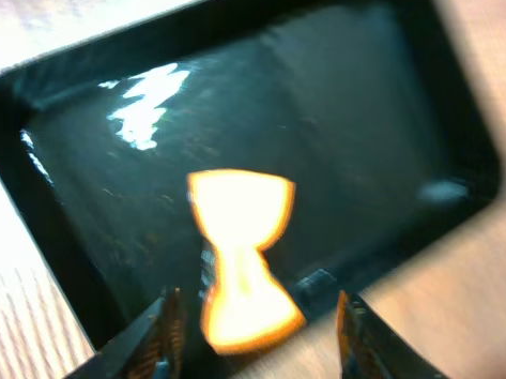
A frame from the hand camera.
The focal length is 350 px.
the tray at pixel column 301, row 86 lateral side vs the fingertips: right
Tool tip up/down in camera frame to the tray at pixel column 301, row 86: up
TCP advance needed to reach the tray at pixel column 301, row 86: 17.6 centimeters
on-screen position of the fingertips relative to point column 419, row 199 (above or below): below
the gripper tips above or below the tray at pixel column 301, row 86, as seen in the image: below
